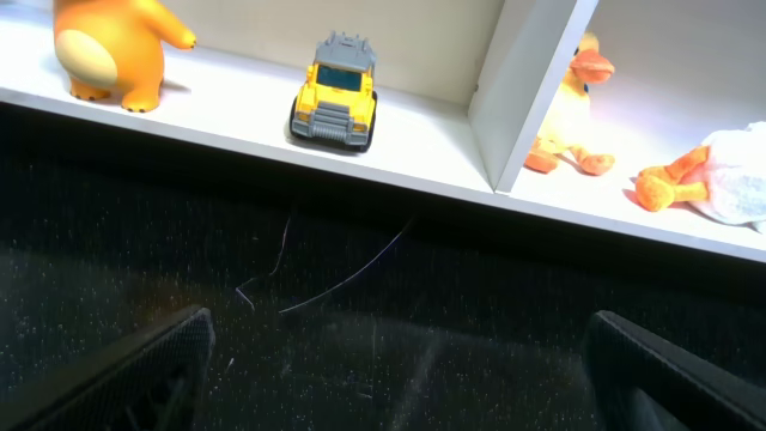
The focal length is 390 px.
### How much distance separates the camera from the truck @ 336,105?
10.7 inches.

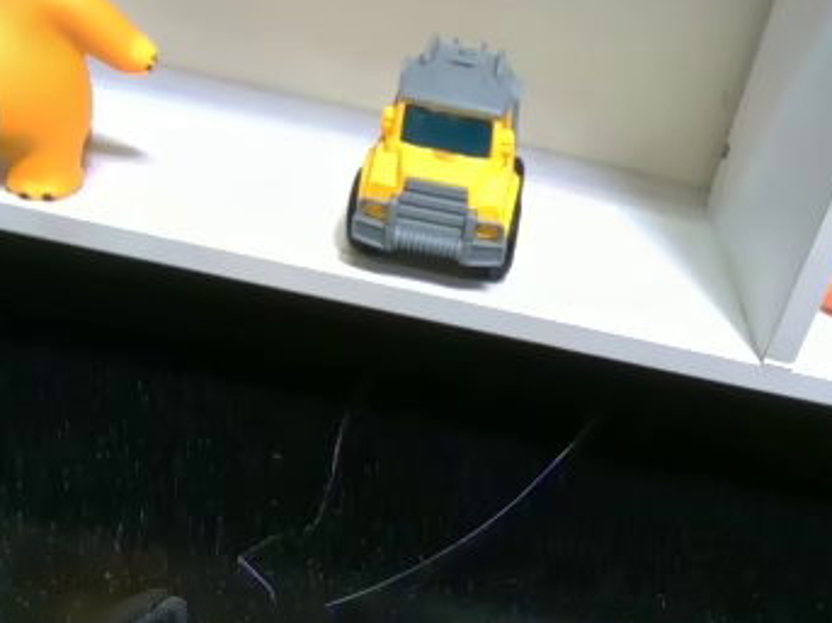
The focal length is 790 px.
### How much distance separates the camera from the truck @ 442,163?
10.8 inches.

